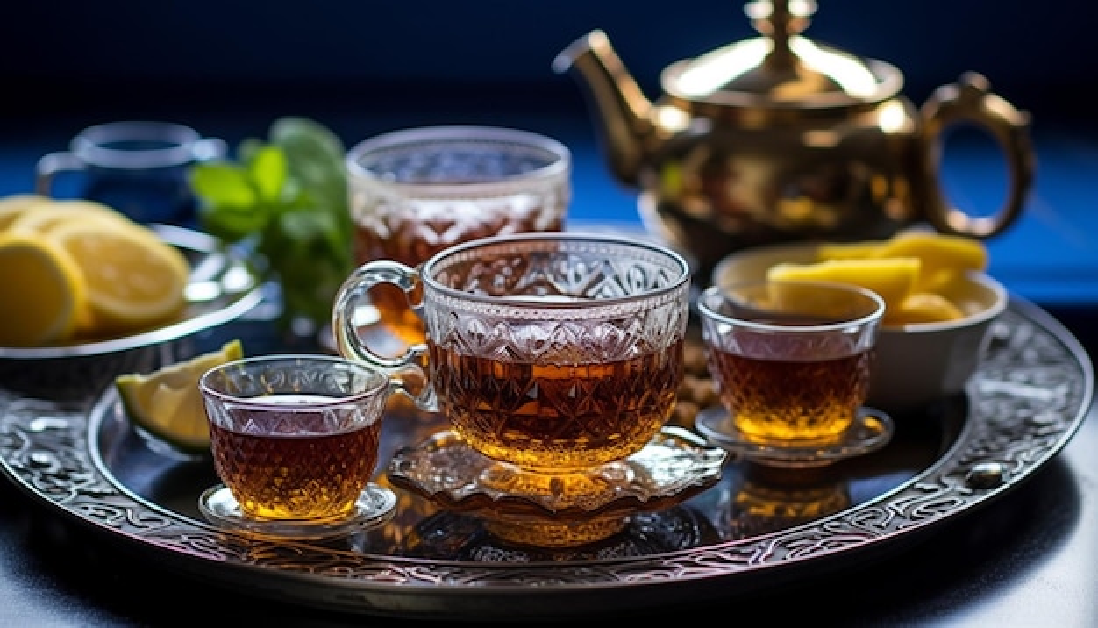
which farther the glass saucer at x=542, y=493 vs the mint sprig = the mint sprig
the white ceramic bowl distance to camera = 96 cm
the small glass teacup at x=537, y=348 camera range = 85 cm
the sliced lemon half at x=125, y=274 depth value = 105 cm
the point at x=669, y=118 camera distance = 112 cm
